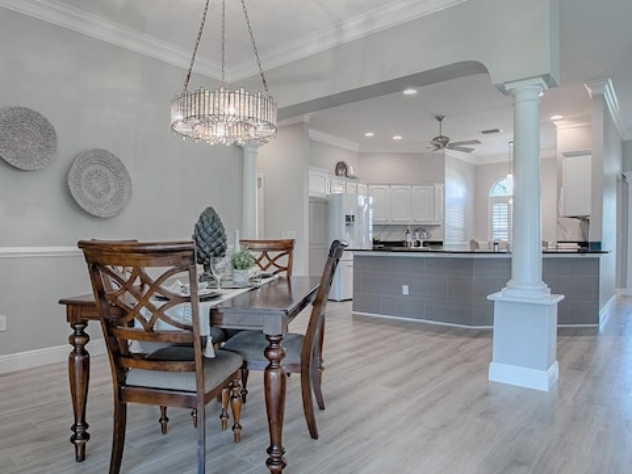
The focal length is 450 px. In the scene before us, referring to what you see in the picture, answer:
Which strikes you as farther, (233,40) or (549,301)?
(233,40)

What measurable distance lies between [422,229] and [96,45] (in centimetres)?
697

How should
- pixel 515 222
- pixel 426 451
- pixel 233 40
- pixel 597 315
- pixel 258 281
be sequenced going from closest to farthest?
pixel 426 451 → pixel 258 281 → pixel 515 222 → pixel 233 40 → pixel 597 315

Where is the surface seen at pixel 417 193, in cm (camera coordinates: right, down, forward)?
(198, -85, 918)

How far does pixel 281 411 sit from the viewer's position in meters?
1.82

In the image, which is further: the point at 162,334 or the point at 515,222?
the point at 515,222

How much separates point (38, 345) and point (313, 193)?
470cm

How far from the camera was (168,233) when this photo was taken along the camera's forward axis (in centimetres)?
430

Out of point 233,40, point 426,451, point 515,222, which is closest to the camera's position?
point 426,451

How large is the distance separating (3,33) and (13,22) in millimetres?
129

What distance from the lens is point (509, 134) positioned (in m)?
8.20

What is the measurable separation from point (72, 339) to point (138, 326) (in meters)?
0.51

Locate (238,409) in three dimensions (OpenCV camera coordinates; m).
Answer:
(-0.39, 0.85, 2.17)

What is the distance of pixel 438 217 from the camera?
29.9 feet

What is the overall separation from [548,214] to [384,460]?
8126mm

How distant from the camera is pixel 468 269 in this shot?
534 centimetres

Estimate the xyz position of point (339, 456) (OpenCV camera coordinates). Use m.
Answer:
(0.11, 1.02, 2.07)

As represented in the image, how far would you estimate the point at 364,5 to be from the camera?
371 cm

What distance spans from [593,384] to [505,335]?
688 mm

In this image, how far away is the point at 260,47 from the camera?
14.5 feet

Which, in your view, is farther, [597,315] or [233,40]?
[597,315]

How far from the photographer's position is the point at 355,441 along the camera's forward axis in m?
2.23

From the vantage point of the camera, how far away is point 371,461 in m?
2.04
